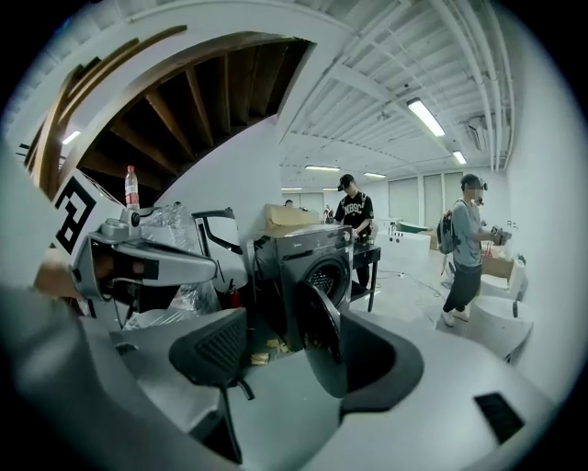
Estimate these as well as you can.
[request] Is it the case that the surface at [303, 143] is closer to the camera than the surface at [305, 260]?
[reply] no
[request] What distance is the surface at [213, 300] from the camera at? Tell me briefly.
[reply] 75.0 cm from the camera.
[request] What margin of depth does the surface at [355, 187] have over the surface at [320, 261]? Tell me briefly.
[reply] The surface at [355, 187] sits 77.2 cm further back.
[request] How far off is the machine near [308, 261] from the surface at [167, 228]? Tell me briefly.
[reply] ~69.6 cm
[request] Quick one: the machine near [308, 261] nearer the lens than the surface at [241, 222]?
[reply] yes
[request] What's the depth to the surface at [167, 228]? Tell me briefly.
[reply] The camera is 46.5 cm from the surface at [167, 228].
